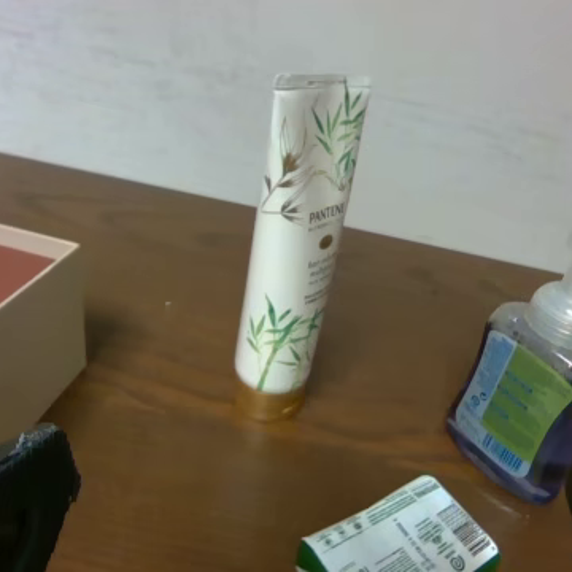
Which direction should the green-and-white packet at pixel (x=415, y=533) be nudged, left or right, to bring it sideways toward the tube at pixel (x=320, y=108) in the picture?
Left
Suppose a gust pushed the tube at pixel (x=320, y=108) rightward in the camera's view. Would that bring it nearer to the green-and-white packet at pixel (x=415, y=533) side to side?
Yes
